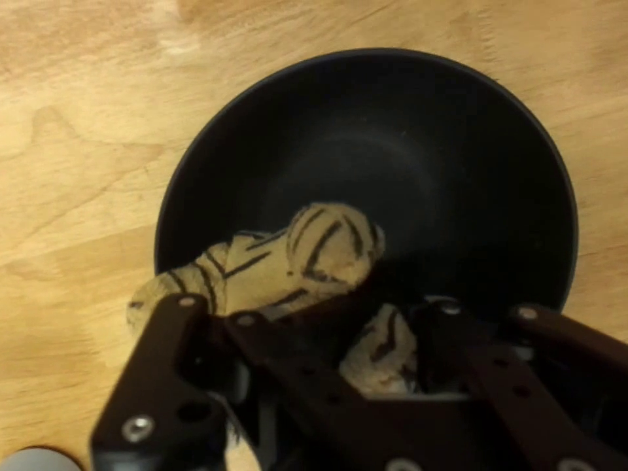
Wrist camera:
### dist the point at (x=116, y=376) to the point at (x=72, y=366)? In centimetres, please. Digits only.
2.7

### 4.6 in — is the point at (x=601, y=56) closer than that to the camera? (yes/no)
no

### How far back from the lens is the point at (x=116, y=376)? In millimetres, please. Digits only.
280

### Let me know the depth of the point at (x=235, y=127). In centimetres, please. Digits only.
19.4

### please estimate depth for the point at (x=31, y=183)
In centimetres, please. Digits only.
24.1

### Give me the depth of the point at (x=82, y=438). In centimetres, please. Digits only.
29.2

